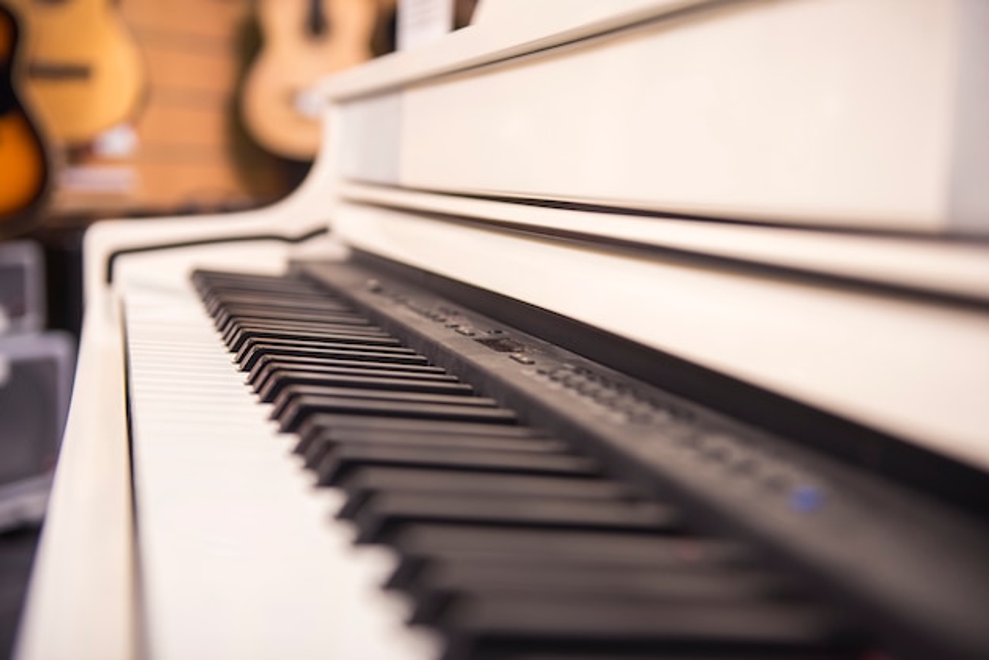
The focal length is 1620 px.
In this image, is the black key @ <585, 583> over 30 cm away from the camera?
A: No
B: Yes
B
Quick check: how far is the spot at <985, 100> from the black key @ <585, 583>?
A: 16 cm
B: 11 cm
A
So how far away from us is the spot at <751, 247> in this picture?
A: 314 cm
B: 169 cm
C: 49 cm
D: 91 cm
C
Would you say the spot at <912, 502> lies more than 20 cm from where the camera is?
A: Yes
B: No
A
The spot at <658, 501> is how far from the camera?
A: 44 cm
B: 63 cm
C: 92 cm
A
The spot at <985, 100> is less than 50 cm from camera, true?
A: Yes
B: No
A
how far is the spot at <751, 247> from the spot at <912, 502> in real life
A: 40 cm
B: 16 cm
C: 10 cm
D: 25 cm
C
